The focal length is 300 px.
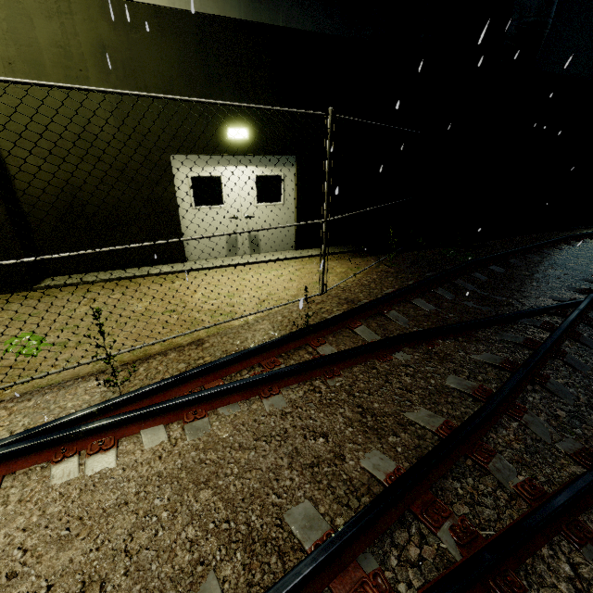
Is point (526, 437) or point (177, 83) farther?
point (177, 83)

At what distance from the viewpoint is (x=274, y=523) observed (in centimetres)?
208

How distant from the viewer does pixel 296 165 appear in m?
7.67

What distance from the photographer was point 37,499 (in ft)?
7.29

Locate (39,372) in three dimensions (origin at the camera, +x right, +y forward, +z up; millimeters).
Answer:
(-3310, 3816, -972)

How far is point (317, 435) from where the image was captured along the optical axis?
275cm

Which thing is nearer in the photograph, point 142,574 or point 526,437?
point 142,574

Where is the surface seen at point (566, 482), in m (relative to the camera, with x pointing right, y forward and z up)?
(2.13, 2.34, -1.46)

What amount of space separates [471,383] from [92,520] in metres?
3.65

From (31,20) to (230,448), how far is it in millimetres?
7566

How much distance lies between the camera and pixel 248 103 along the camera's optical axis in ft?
22.0

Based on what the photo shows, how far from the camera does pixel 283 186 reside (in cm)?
781

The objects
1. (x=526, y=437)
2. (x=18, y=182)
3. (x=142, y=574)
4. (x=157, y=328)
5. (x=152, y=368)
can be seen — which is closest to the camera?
(x=142, y=574)

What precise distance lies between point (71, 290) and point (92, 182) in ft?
7.49

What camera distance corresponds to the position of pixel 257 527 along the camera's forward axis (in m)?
2.06

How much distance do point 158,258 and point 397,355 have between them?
6.04 meters

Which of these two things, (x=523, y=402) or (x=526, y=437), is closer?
(x=526, y=437)

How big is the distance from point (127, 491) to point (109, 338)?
2855 millimetres

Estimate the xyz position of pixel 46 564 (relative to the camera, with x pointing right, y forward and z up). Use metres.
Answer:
(-1.58, 1.87, -1.69)

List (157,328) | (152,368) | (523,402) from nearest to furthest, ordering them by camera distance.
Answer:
(523,402) < (152,368) < (157,328)

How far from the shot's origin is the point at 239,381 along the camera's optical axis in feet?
10.2

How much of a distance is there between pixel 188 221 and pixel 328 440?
6.29 metres

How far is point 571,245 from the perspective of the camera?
8828 millimetres
